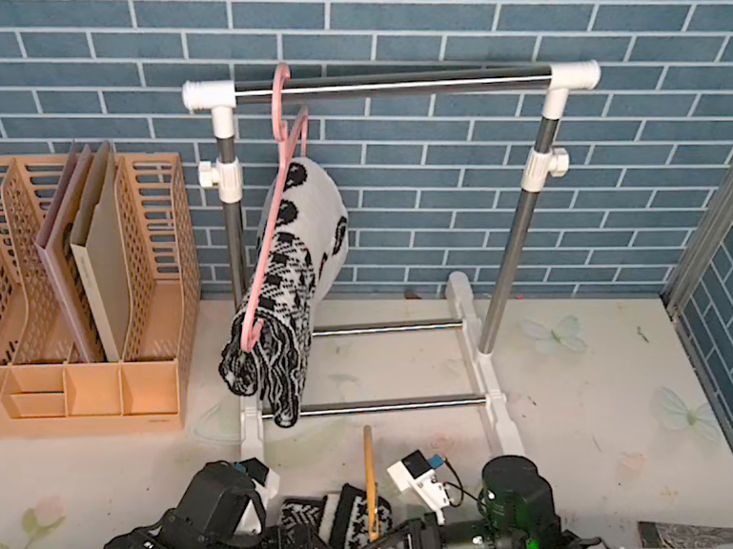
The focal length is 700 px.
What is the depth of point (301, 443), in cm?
104.7
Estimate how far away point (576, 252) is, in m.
1.202
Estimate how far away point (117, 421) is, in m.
1.022
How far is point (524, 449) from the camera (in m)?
0.989
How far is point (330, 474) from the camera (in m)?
1.021
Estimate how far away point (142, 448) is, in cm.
103.6
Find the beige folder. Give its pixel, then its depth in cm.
(100, 256), 89.4 cm
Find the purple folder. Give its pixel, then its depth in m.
(67, 274), 0.919 m
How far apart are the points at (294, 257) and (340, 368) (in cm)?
34.9
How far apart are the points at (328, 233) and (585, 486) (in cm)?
51.5
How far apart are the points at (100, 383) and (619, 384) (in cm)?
81.0
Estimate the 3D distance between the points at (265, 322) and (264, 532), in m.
0.231
